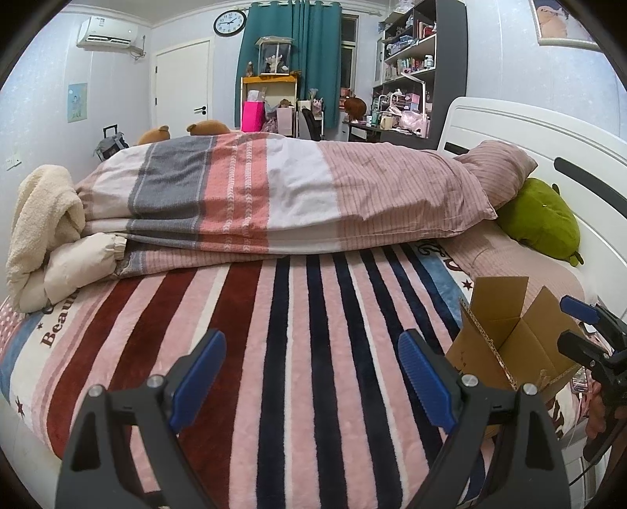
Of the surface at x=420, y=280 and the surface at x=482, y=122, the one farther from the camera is the surface at x=482, y=122.
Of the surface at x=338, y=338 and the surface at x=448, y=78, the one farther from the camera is the surface at x=448, y=78.
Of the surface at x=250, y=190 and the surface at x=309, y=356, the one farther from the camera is the surface at x=250, y=190.
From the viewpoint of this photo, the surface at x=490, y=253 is 50.5 centimetres away.
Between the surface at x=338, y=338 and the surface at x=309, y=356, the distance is 6.1 centimetres.
